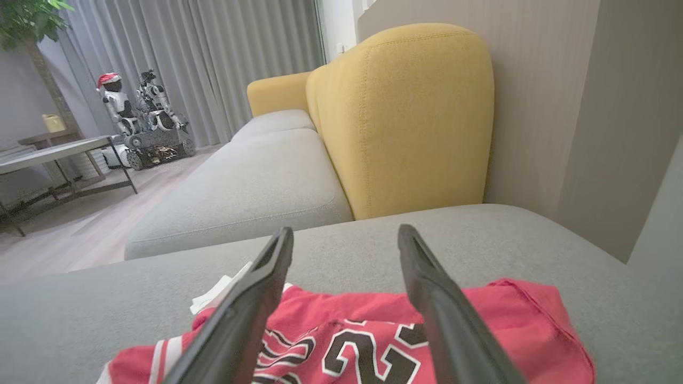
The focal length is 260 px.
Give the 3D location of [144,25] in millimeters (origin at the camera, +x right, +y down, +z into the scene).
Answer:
(-2260, -2150, 2879)

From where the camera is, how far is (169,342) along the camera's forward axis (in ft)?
0.611

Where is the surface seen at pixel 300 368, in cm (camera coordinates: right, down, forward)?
(-3.3, 12.1, 20.4)

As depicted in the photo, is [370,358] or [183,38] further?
[183,38]

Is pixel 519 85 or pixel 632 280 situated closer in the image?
pixel 632 280

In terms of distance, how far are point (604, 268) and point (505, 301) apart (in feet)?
0.608

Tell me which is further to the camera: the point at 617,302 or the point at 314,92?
the point at 314,92

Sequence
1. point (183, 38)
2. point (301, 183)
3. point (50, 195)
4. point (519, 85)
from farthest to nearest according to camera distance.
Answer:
point (183, 38)
point (50, 195)
point (301, 183)
point (519, 85)

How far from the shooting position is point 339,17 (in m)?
1.929

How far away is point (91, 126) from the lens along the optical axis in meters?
3.074

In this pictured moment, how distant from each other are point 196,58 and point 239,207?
3.416 m

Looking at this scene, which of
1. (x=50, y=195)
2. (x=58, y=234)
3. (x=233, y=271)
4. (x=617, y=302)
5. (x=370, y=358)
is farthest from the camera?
(x=50, y=195)

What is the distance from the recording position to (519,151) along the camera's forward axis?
1.690 feet

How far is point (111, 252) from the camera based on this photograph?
4.106ft

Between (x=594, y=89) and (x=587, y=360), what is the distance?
0.403 m

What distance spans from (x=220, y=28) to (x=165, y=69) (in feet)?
2.703

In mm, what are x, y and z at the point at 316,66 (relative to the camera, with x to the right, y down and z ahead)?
(-326, -1880, 3334)

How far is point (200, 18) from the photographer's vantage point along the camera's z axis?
2937 millimetres

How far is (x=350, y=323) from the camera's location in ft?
0.751

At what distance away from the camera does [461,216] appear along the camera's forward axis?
444 mm

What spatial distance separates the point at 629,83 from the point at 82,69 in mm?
4608

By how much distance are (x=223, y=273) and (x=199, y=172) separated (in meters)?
0.726

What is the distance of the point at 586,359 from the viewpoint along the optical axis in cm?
18.3
